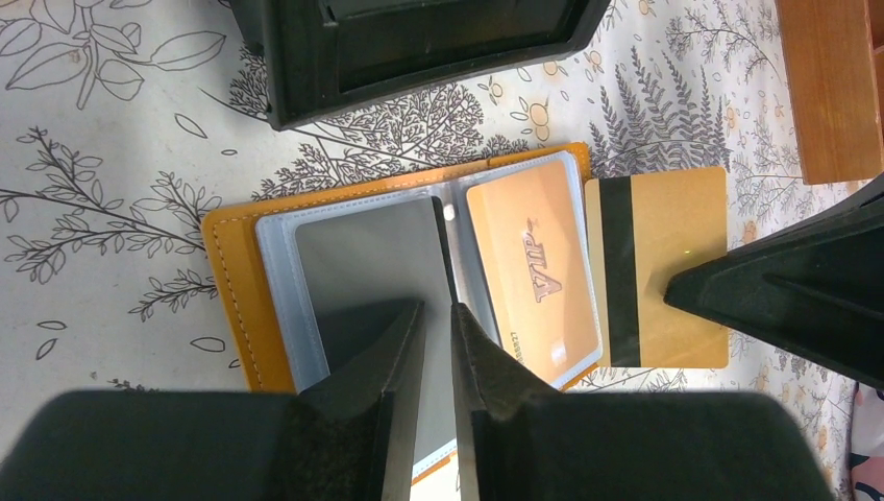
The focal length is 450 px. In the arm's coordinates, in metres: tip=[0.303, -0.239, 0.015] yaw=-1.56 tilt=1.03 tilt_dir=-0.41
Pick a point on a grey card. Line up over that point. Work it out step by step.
Grey card: pixel (360, 261)
Where the gripper would land: (428, 310)
Gap right in the image ≈ -0.026 m
Gap up in the image ≈ 0.016 m
Image right, in the arm's axes = (cos(yaw), sin(yaw)) = (cos(-1.56), sin(-1.56)) = (0.011, -1.000)
Image up, in the arm's axes = (-sin(yaw), cos(yaw)) = (1.000, 0.011)
Move = gap right × image right + gap up × image up = -0.026 × (0.011, -1.000) + 0.016 × (1.000, 0.011) = (0.016, 0.026) m
Target = tip + move = (0.303, -0.239) + (0.016, 0.026) = (0.319, -0.213) m
Length of the move = √(0.016² + 0.026²) = 0.031 m
Already lined up (within 0.02 m)? 0.031 ≥ 0.02, so no
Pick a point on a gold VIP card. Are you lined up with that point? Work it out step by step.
Gold VIP card: pixel (532, 261)
Where the gripper would land: (428, 310)
Gap right in the image ≈ 0.044 m
Gap up in the image ≈ 0.017 m
Image right, in the arm's axes = (cos(yaw), sin(yaw)) = (cos(-1.56), sin(-1.56)) = (0.011, -1.000)
Image up, in the arm's axes = (-sin(yaw), cos(yaw)) = (1.000, 0.011)
Move = gap right × image right + gap up × image up = 0.044 × (0.011, -1.000) + 0.017 × (1.000, 0.011) = (0.017, -0.044) m
Target = tip + move = (0.303, -0.239) + (0.017, -0.044) = (0.320, -0.283) m
Length of the move = √(0.017² + (-0.044)²) = 0.047 m
Lined up (within 0.02 m)? 0.047 ≥ 0.02, so no
